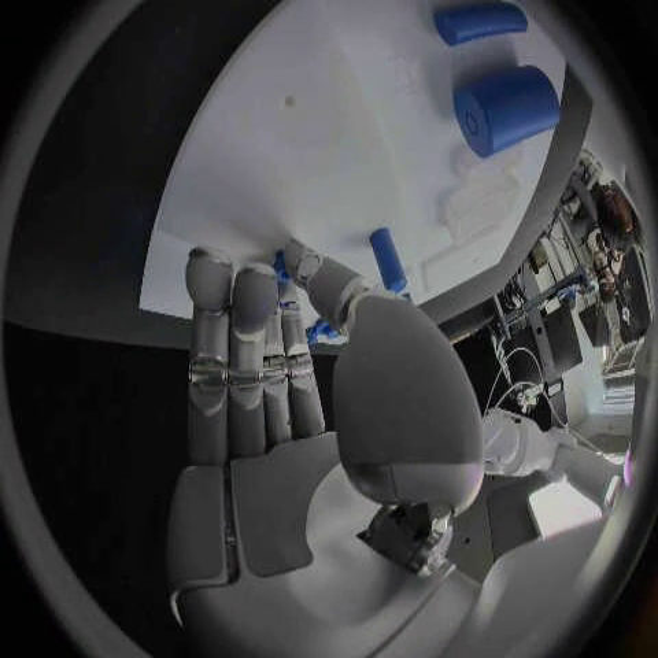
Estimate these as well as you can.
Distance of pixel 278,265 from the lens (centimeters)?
11.6 centimetres
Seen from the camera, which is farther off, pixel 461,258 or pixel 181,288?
pixel 461,258
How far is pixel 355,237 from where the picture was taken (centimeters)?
12.7 centimetres
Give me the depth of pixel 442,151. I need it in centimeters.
8.1 centimetres
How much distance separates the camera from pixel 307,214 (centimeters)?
9.9 centimetres
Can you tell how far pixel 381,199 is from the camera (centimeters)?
10.4 centimetres
